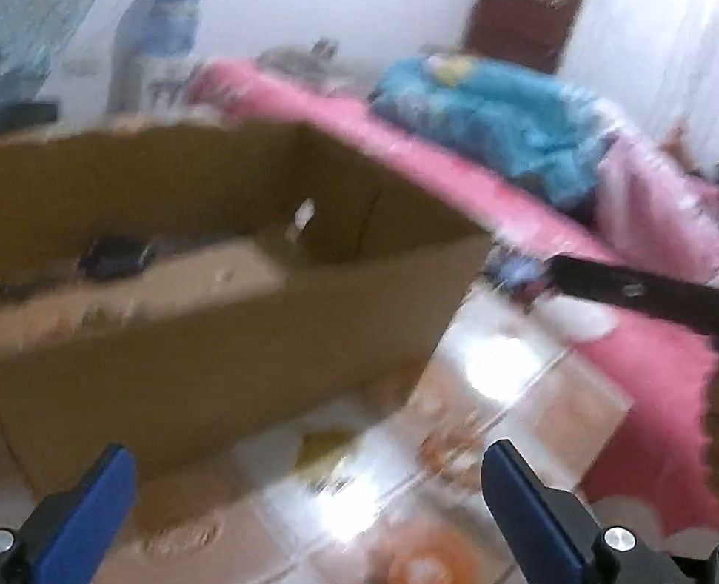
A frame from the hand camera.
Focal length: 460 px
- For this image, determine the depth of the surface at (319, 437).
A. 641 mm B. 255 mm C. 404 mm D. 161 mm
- B
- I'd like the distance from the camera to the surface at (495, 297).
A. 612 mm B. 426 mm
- B
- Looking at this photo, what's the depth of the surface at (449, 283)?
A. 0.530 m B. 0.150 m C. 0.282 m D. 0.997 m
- C
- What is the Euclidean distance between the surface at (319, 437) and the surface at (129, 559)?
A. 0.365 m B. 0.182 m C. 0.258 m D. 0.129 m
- D
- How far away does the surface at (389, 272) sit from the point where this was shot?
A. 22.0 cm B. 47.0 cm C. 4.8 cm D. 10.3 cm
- A
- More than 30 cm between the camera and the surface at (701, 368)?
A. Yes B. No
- A
